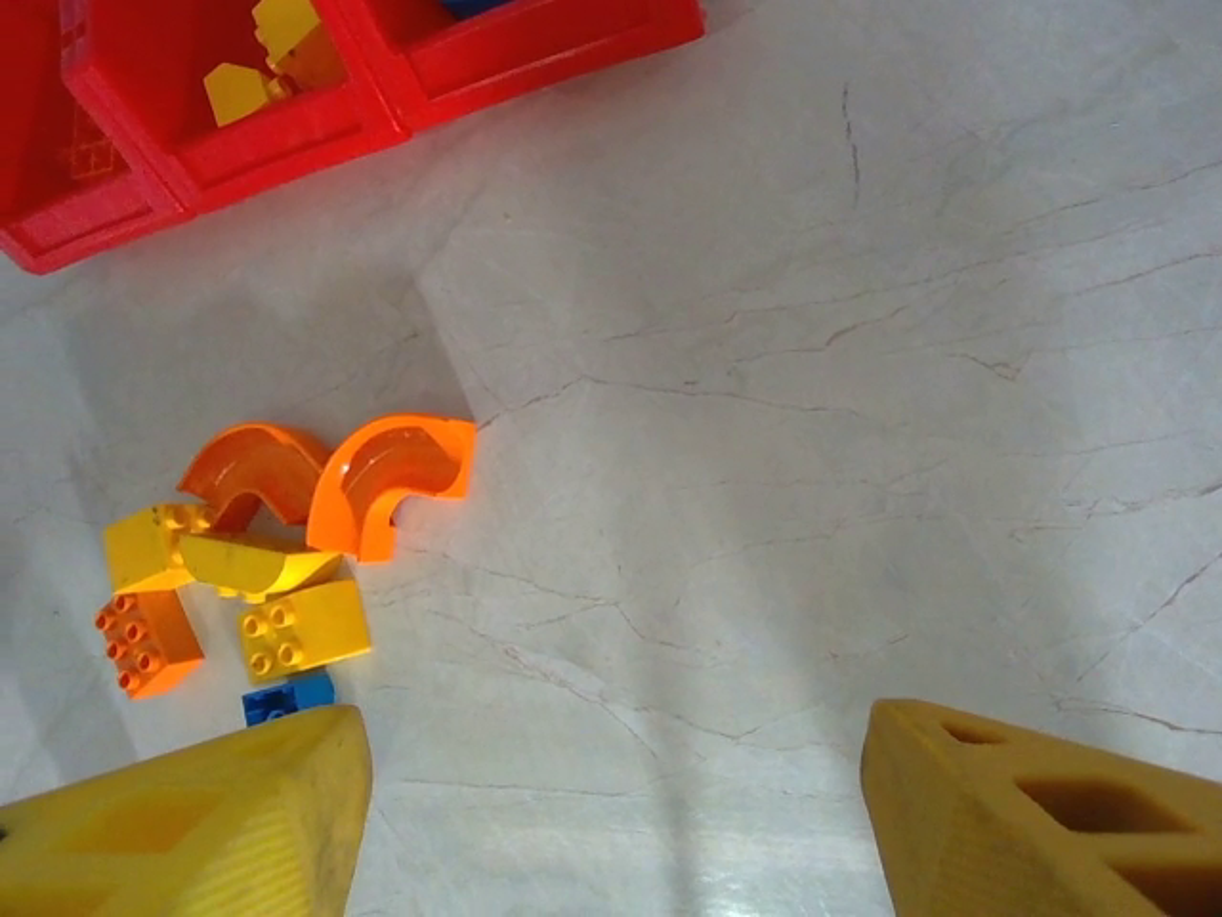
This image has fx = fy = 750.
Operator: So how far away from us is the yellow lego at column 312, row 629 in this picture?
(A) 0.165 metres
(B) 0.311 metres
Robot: (B) 0.311 metres
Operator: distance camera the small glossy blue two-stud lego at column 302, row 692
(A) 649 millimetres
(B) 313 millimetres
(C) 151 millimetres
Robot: (B) 313 millimetres
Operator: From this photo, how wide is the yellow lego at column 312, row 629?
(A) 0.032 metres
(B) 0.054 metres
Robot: (A) 0.032 metres
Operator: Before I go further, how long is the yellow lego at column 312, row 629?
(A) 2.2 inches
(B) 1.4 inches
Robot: (A) 2.2 inches
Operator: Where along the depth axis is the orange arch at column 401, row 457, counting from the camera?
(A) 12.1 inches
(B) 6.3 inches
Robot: (A) 12.1 inches
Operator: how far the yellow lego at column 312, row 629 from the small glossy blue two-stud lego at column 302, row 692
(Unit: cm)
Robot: 2.8 centimetres
